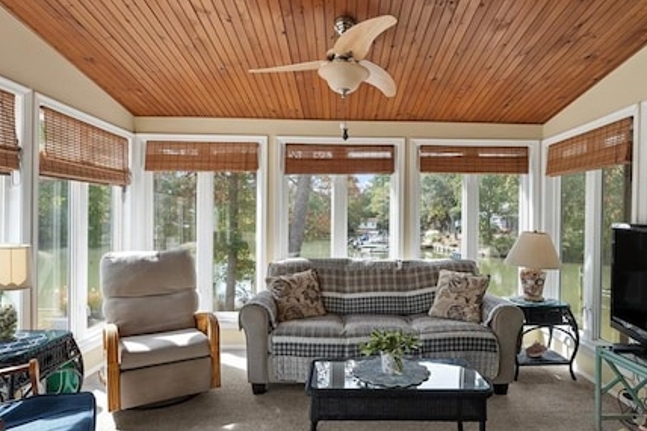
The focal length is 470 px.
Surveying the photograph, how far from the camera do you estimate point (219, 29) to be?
3.23 m

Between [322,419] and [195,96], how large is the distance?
313cm

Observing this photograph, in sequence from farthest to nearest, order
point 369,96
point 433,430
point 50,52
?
point 369,96
point 50,52
point 433,430

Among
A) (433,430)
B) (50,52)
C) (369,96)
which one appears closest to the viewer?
(433,430)

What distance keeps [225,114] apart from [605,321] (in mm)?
3938

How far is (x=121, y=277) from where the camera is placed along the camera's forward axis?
367 cm

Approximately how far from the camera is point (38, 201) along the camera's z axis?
3395mm

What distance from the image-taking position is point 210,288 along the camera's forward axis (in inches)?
195

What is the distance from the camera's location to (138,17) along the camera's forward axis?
3111mm

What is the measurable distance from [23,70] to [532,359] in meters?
4.24

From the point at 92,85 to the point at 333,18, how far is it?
225 cm

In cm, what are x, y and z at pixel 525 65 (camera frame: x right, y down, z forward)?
(157, -115, 360)

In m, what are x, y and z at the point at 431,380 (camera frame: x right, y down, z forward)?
(0.60, 0.91, 2.53)

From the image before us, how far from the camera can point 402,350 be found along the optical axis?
264 centimetres

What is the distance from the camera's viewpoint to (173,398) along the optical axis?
3.28 meters

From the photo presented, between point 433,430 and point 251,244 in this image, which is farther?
point 251,244

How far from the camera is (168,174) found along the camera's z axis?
16.4 feet

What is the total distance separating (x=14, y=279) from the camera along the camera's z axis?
8.60 feet

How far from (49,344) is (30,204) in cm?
106

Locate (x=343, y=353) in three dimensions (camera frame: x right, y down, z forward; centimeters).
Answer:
(16, 104, 351)

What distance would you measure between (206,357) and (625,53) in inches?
145

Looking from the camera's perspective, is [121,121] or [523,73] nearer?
[523,73]

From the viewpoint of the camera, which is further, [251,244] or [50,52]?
[251,244]
